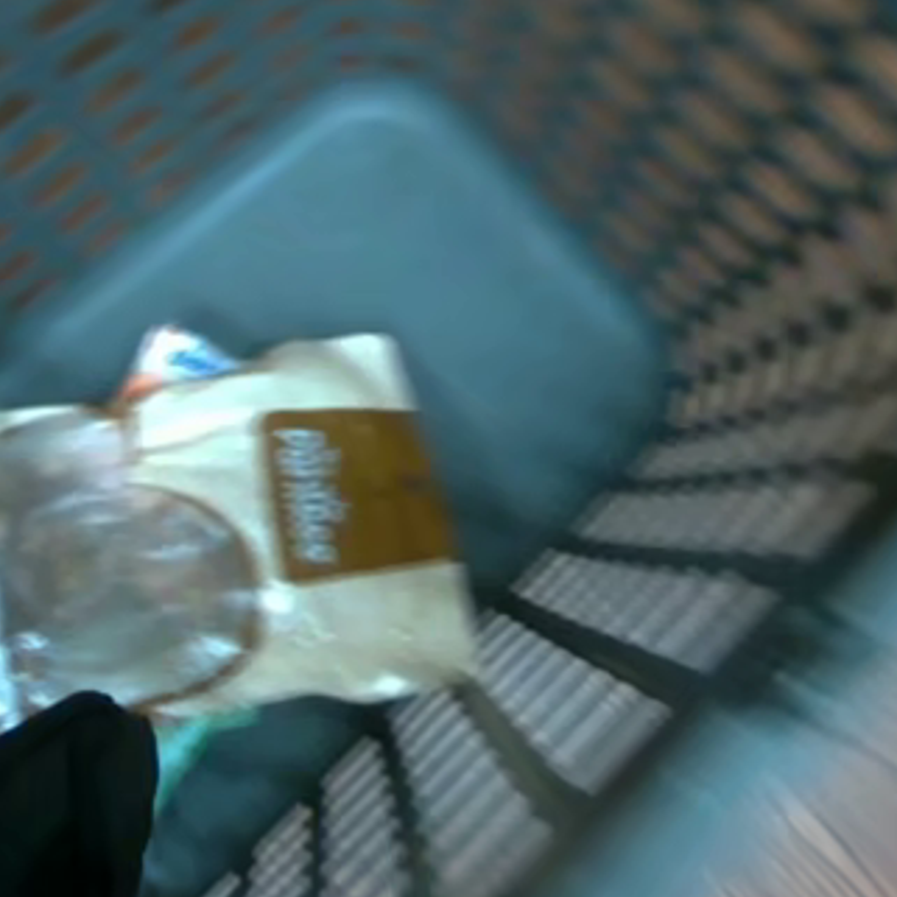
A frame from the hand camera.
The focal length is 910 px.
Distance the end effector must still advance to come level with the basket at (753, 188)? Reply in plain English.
Counting only the direction the gripper points, the basket at (753, 188) is ahead of the jaw tips by 24.9 cm.

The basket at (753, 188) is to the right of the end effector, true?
Yes.

